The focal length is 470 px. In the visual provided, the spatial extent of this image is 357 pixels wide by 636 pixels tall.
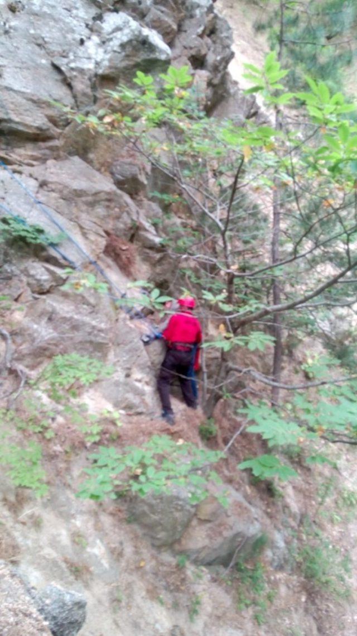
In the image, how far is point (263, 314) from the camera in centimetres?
502

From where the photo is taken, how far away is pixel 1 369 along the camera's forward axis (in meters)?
4.95

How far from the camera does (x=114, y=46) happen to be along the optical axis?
24.1 ft

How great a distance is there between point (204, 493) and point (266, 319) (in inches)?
154

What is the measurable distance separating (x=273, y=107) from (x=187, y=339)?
9.49 feet

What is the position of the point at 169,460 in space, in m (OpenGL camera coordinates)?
(-0.07, -1.20, -3.99)

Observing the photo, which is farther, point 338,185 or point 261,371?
point 261,371

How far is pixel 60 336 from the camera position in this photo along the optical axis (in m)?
5.50

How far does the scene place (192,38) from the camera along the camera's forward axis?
9258 millimetres

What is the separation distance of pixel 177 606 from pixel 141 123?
587 centimetres

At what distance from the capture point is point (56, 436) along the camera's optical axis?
15.9ft

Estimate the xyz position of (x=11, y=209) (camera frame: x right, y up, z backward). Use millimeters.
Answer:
(-2082, 1348, -5891)

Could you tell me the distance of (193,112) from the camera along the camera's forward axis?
5805 mm

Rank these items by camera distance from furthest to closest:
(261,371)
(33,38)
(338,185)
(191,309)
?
(261,371) > (33,38) > (191,309) > (338,185)

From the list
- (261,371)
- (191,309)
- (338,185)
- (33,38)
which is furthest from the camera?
(261,371)

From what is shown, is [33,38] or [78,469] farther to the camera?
[33,38]

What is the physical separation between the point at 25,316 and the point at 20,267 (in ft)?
2.20

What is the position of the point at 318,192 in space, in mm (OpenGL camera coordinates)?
(1713, 1526, -5773)

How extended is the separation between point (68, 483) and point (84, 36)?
654 cm

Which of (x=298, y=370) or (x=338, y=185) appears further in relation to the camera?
(x=298, y=370)

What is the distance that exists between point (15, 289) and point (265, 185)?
3.23 meters

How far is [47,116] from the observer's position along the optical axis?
6820 mm

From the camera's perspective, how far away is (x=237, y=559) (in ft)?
19.3
